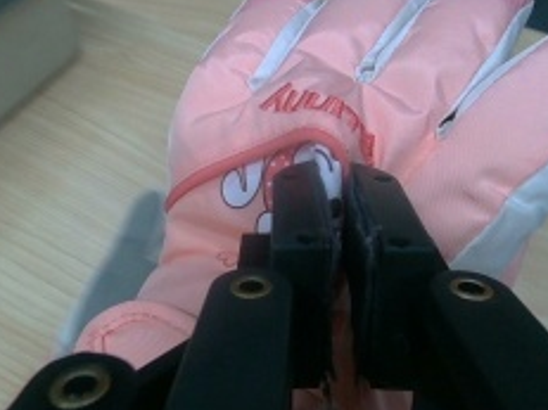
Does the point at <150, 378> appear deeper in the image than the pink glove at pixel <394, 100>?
nope
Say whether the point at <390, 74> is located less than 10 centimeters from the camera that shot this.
nope
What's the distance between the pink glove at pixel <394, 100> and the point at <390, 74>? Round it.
I'd say 0.01 meters.
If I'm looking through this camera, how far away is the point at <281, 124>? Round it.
Depth: 0.13 meters.
